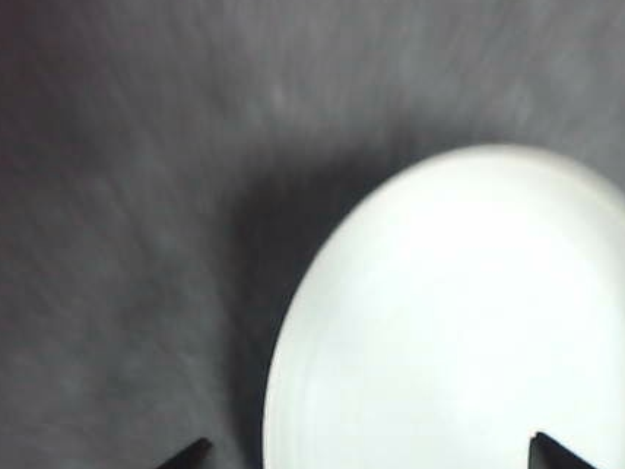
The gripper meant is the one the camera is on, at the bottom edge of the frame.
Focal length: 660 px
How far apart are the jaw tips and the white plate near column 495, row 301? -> 17 centimetres
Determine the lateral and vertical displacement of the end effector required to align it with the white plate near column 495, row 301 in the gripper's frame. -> right 5 centimetres and down 3 centimetres
